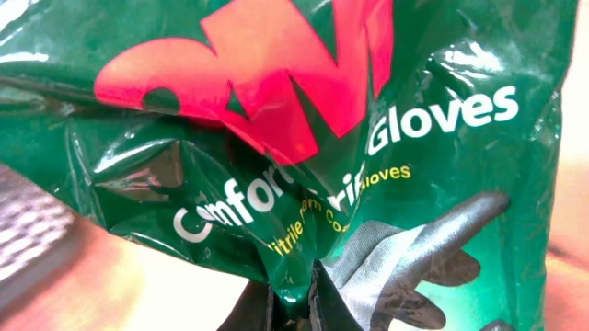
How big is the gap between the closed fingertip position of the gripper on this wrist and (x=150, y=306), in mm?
347

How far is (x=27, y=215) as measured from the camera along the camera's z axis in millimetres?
372

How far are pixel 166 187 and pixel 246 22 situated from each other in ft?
0.129

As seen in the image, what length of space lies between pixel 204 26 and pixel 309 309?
68 millimetres

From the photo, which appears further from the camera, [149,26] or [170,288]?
[170,288]

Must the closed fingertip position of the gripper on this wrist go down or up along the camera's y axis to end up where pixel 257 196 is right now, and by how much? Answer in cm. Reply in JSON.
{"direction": "up", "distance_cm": 2.8}

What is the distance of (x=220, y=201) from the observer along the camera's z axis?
0.067 meters

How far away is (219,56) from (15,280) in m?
0.501

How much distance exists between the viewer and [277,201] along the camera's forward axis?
0.070 m

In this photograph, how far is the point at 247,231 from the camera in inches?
2.74

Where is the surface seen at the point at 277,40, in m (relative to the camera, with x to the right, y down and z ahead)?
(-0.003, -0.026, 0.062)

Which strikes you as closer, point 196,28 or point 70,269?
point 196,28

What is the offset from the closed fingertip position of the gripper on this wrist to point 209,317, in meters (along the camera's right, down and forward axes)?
(-0.094, 0.141, 0.246)

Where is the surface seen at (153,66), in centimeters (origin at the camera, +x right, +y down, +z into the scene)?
(-2.8, -2.0, 6.0)

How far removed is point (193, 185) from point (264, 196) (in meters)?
0.016

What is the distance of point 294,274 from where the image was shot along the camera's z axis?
0.070 meters

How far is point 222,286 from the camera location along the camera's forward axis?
365 millimetres

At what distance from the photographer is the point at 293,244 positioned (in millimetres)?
71

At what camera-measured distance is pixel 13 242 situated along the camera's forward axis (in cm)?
36.5

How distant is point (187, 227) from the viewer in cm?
7.0

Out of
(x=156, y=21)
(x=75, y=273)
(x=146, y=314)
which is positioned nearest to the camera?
(x=156, y=21)

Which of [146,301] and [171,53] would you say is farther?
[146,301]

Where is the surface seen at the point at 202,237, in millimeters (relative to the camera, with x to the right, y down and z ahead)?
(-21, 17, 71)

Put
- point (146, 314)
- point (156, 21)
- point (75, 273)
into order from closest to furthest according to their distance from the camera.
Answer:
1. point (156, 21)
2. point (146, 314)
3. point (75, 273)

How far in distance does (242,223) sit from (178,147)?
22 millimetres

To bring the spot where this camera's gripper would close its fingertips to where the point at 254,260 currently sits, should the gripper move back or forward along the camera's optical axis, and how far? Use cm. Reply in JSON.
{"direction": "back", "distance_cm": 2.2}

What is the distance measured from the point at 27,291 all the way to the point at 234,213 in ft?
1.660
